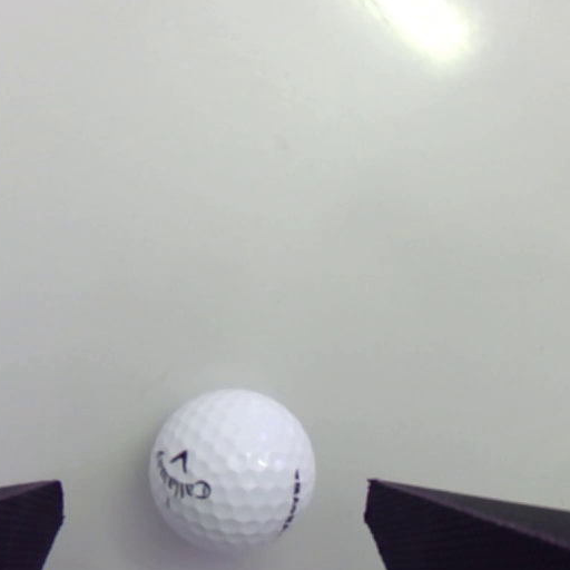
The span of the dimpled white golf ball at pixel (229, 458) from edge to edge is 4.0 cm.
